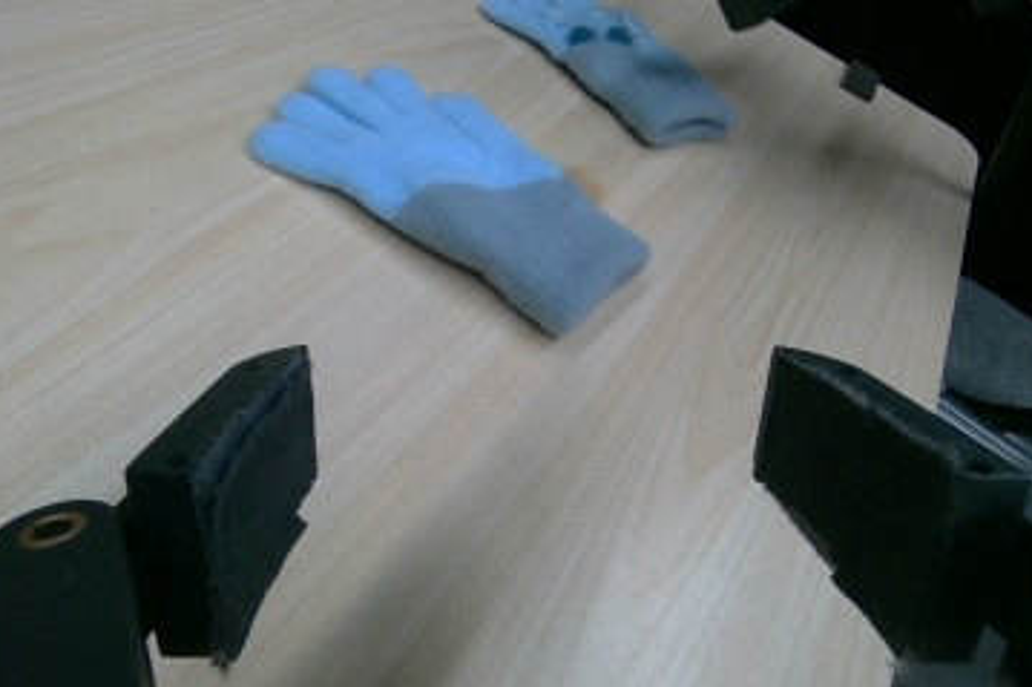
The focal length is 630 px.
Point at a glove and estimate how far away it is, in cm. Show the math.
Location: (412, 150)
Edge pixels: (299, 91), (621, 280)
Span in the image = √((621 - 299)² + (280 - 91)²) = 373 px
Real span ≈ 13.2 cm
Depth = focal length · real span / span in the image = 630 · 13.2 / 373 = 22.3 cm
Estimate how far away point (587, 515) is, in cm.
16.4
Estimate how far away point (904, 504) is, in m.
0.07
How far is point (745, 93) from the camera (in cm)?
33.4
